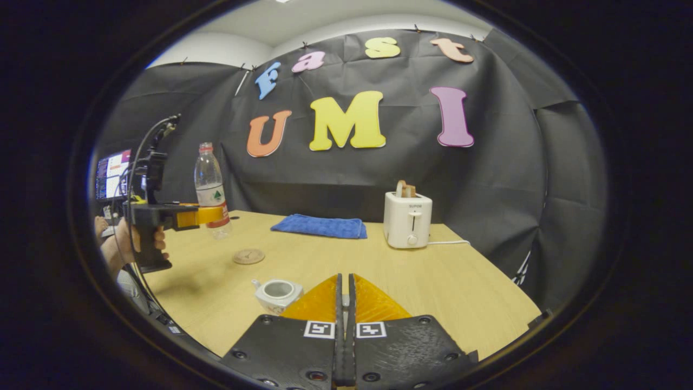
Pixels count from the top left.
Distance of the spot at pixel 333,317 from camera < 0.06 m?
No
Depth order question: does the spot at pixel 441,176 come after the spot at pixel 388,258 going away from the camera?
Yes
Identify whichever of the spot at pixel 460,184 and the spot at pixel 349,270 lies farther from the camera.
The spot at pixel 460,184
Determine the distance from the spot at pixel 388,258 to the spot at pixel 222,109. (Unit: meters) No need to be exact.
Approximately 1.51 m
what depth is the spot at pixel 222,109 at
(Unit: meters) No need to be exact.
Approximately 0.88 m
